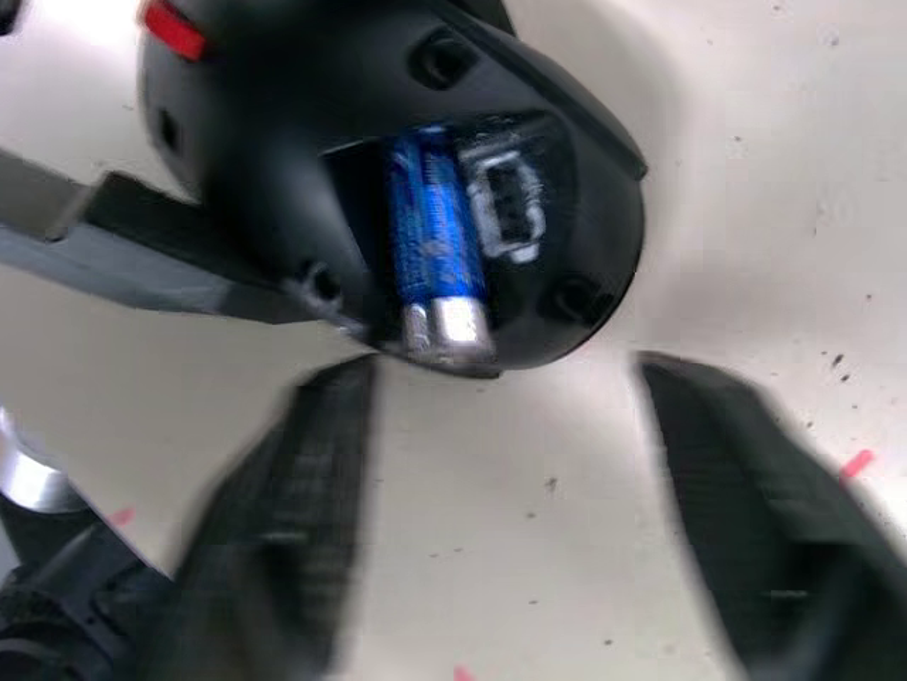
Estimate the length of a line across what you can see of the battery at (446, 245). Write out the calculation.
True size ≈ 1.4 cm
Endpoints: (395, 252), (476, 241)
Apparent size = sqrt((476 - 395)^2 + (252 - 241)^2) = 82 px
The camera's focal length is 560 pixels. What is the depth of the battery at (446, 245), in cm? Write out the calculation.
Distance from the camera = focal length * true size / apparent size = 560 * 1.4 / 82 = 9.6 cm
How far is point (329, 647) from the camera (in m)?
0.07
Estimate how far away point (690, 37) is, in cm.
10.2
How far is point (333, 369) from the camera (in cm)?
10.1
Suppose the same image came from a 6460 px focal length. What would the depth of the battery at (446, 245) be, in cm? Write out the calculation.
Distance from the camera = focal length * true size / apparent size = 6460 * 1.4 / 82 = 110.3 cm
